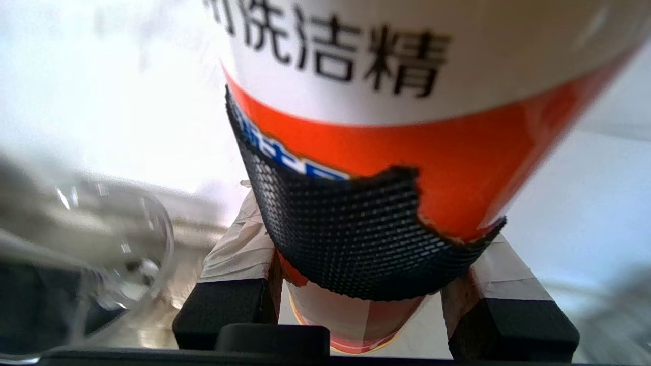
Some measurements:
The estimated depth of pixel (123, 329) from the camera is fourteen inches.
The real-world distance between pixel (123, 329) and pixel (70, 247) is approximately five inches.
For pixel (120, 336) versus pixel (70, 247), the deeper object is pixel (70, 247).
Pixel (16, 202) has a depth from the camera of fifteen inches.
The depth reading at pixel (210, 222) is fifteen inches.
